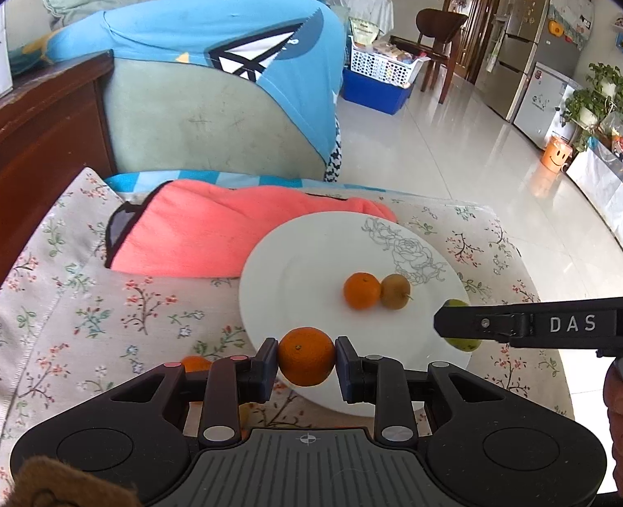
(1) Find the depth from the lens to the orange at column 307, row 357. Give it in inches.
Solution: Roughly 5 inches from the viewpoint.
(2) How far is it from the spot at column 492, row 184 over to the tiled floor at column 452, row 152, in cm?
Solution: 27 centimeters
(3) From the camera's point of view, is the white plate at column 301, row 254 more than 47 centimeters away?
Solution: No
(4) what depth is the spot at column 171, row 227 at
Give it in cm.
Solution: It's about 26 centimeters away.
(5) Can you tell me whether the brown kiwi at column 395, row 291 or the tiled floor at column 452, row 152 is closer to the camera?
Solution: The brown kiwi is closer.
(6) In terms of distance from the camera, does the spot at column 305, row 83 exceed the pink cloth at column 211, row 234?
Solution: Yes
